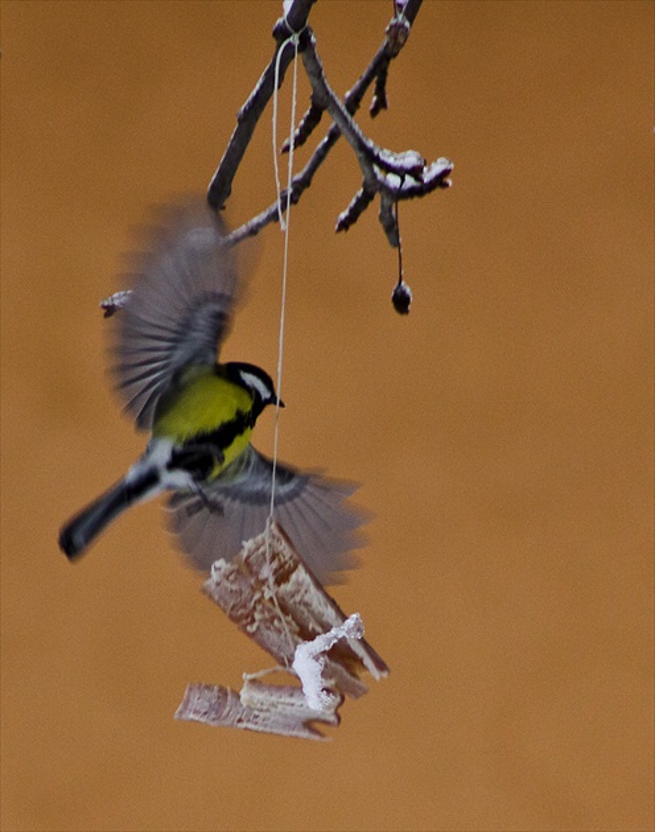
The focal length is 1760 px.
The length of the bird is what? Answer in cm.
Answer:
Along its longest axis, the bird measures 21.6 cm.
